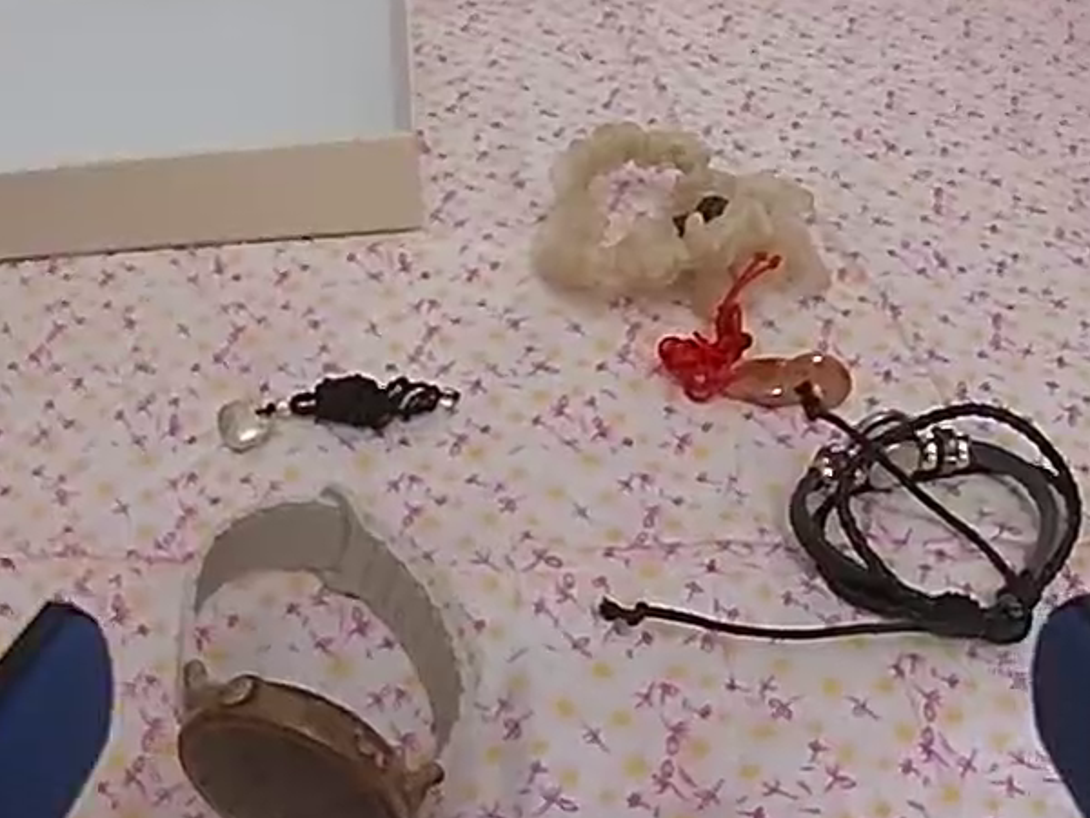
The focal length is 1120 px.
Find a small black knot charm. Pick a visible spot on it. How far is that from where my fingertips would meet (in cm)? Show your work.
Where the fingertips would meet: pixel (577, 585), depth: about 12.9 cm
Small black knot charm: pixel (346, 399), depth: about 28.0 cm
Ahead = object depth - fingertip depth = 28.0 - 12.9 = 15.1 cm
Right of the fingertips: about -5.8 cm
Down from the fingertips: about -0.5 cm
Total distance = sqrt(ahead^2 + right^2 + down^2) = sqrt(15.1^2 + (-5.8)^2 + (-0.5)^2) = 16.2 cm
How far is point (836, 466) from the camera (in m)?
0.26
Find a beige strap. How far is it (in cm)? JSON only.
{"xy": [295, 538], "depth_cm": 23.6}
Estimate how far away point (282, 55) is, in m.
0.43
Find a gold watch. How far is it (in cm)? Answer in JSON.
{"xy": [275, 760], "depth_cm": 17.6}
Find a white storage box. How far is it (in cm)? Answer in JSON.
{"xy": [184, 69], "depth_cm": 42.3}
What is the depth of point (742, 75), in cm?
43.6
